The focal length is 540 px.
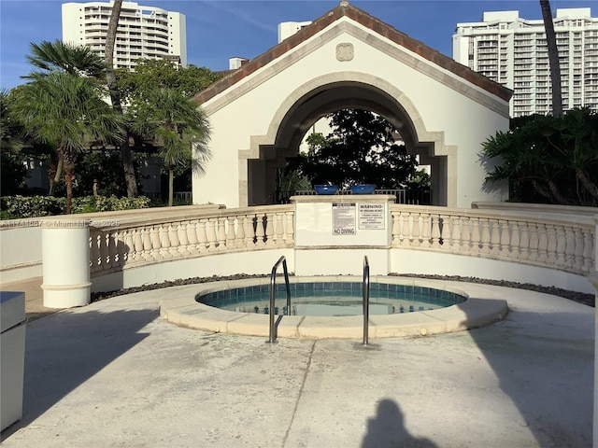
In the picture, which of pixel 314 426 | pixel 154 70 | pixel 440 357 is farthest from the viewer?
pixel 154 70

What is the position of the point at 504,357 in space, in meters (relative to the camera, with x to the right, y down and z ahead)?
(2.18, 1.41, 5.78)

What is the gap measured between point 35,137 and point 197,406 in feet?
51.2

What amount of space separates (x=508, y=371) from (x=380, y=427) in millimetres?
1883

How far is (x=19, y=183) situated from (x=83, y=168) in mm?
3934

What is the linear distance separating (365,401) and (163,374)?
2.01m

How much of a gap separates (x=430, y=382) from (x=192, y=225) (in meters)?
7.43

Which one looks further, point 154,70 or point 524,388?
point 154,70

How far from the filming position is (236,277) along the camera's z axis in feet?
38.4

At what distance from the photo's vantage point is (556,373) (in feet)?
17.1

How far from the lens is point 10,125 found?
16906 millimetres

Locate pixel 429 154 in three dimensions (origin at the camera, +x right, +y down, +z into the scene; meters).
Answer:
(4.57, -2.44, 19.09)

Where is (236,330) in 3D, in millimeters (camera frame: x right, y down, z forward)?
(-771, 1328, 6758)

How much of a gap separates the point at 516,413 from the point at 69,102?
47.7 ft

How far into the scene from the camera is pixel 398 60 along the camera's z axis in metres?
16.7

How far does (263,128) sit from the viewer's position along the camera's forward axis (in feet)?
57.2

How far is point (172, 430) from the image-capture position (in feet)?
13.3

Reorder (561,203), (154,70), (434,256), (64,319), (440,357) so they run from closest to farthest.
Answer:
1. (440,357)
2. (64,319)
3. (434,256)
4. (561,203)
5. (154,70)

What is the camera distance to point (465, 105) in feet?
54.1

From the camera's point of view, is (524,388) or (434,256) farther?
(434,256)

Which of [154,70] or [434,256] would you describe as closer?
[434,256]

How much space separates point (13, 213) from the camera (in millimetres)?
14898

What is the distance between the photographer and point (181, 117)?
658 inches
